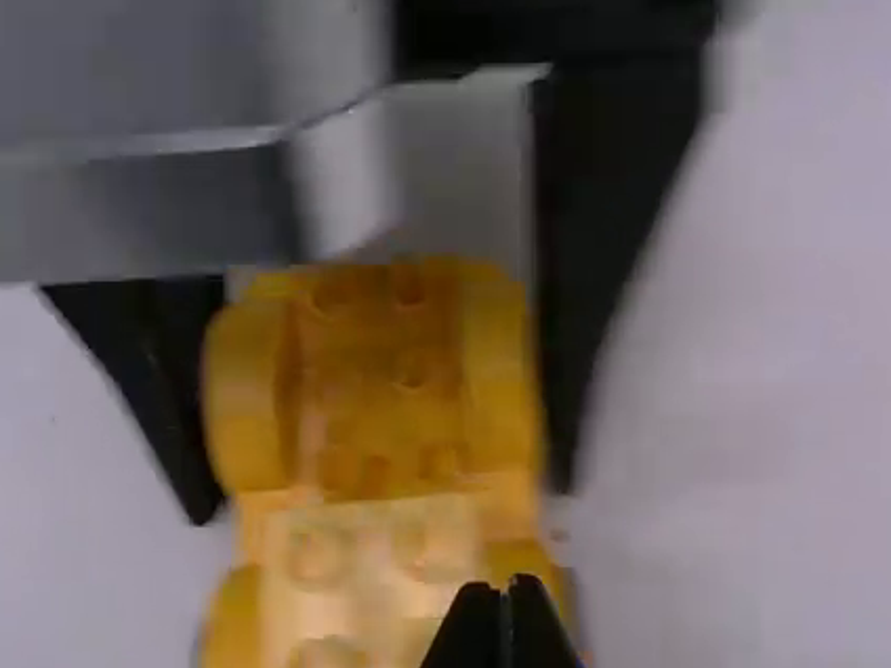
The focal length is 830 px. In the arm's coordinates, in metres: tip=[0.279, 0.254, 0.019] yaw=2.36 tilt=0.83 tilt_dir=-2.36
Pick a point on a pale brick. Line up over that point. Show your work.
Pale brick: at (335, 654)
Spot straight below the gripper: (500, 626)
Error right in the picture: about -0.025 m
Error up in the picture: about -0.002 m
Picture right, in the arm's axes = (cos(yaw), sin(yaw)) = (cos(2.36), sin(2.36)) = (-0.710, 0.704)
Picture up, in the arm's axes = (-sin(yaw), cos(yaw)) = (-0.704, -0.710)
Move = error right * picture right + error up * picture up = -0.025 * (-0.710, 0.704) + (-0.002) * (-0.704, -0.710) = (0.019, -0.016) m
Goal = tip + move = (0.279, 0.254) + (0.019, -0.016) = (0.298, 0.238) m
Length of the move = sqrt(0.019^2 + (-0.016)^2) = 0.025 m
Lined up before the move (within 0.02 m)? 0.025 >= 0.02, so no
